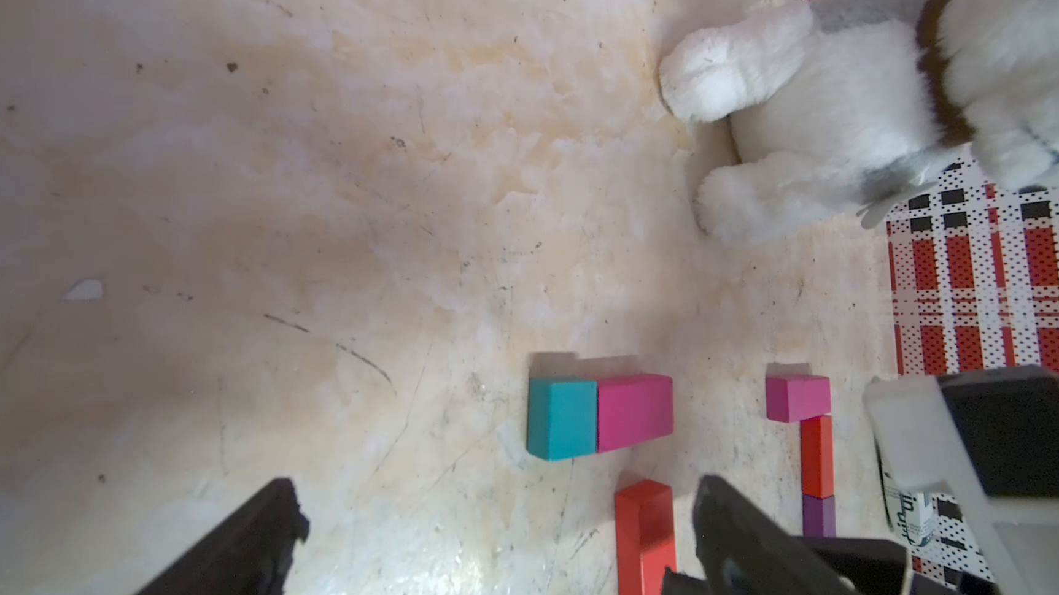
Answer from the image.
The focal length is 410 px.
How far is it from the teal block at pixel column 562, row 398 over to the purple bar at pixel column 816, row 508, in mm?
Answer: about 307 millimetres
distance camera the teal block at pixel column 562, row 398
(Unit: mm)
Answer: about 176 millimetres
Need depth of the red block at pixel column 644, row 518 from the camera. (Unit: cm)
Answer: about 20.5 centimetres
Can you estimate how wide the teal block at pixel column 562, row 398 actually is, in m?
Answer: about 0.032 metres
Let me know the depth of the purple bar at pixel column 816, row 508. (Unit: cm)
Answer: about 33.1 centimetres
